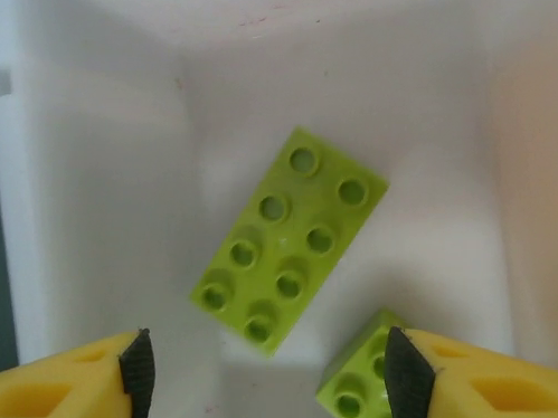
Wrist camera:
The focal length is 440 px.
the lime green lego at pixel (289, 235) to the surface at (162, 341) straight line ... 0.05 m
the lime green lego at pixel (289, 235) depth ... 0.13 m
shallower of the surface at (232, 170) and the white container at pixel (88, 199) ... the white container at pixel (88, 199)
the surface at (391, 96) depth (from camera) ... 0.14 m
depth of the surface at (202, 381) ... 0.16 m
